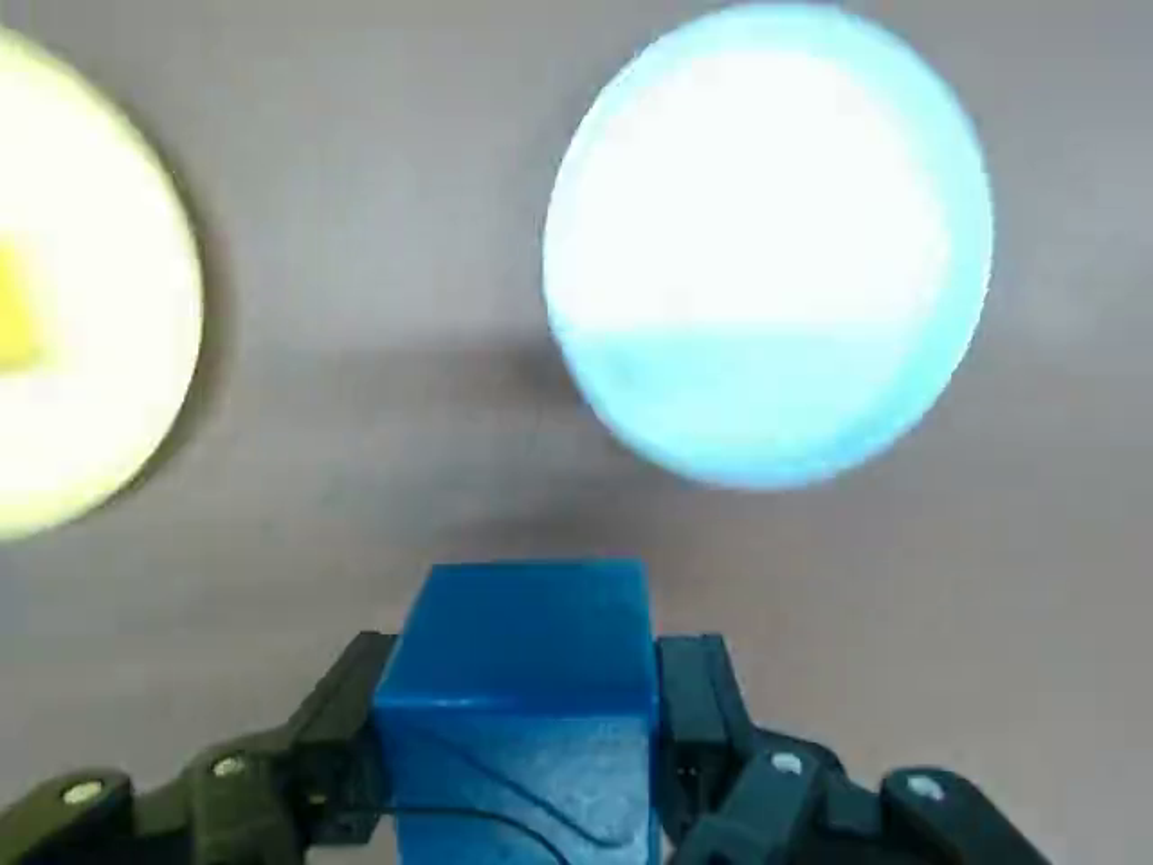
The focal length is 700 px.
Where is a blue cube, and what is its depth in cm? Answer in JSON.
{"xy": [517, 694], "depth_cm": 11.1}
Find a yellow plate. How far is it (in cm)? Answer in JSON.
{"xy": [101, 296], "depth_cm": 26.4}
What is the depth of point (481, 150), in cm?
27.6
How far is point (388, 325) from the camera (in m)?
0.28
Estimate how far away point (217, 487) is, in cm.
28.9
